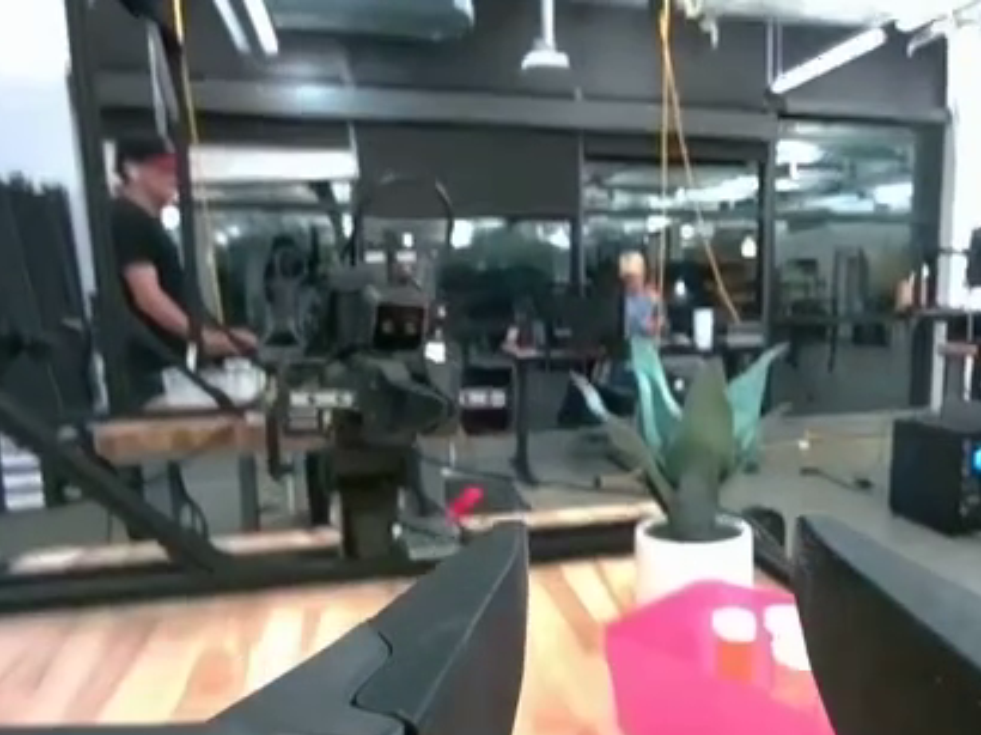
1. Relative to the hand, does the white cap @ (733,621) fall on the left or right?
right
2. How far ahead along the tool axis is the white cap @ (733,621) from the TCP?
about 0.323 meters
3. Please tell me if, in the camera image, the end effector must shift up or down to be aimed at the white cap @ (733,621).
down
